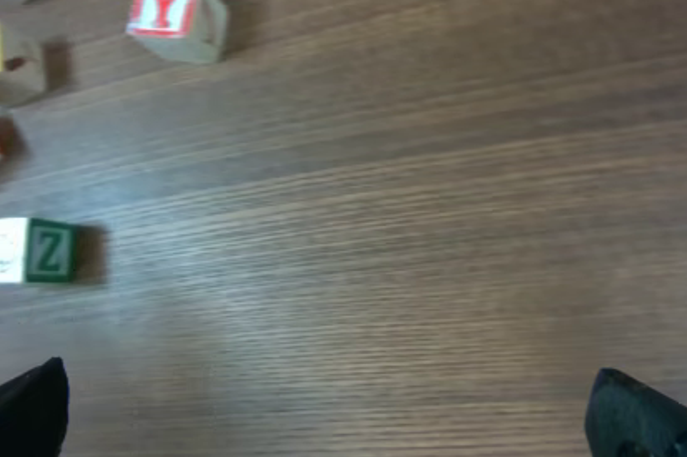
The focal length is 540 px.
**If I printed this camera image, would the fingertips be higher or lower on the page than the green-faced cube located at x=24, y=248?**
lower

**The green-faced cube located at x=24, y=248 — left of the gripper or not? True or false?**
true

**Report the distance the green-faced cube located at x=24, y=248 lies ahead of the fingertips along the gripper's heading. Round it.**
13 centimetres

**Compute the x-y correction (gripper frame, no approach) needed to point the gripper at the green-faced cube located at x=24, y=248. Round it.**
left 14 centimetres, down 5 centimetres

